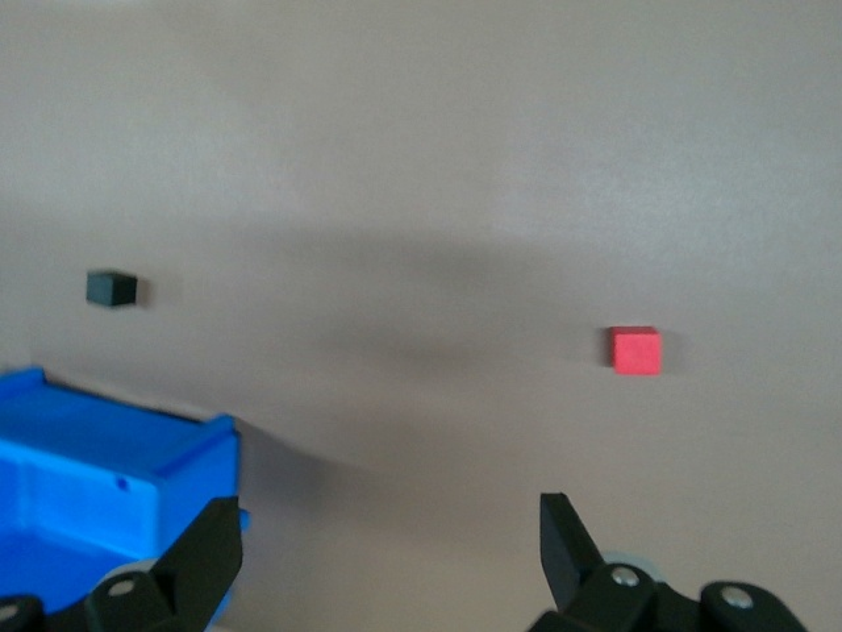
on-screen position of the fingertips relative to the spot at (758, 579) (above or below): above
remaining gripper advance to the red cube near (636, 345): 0.259 metres
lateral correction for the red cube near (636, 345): right
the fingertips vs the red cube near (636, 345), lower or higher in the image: lower
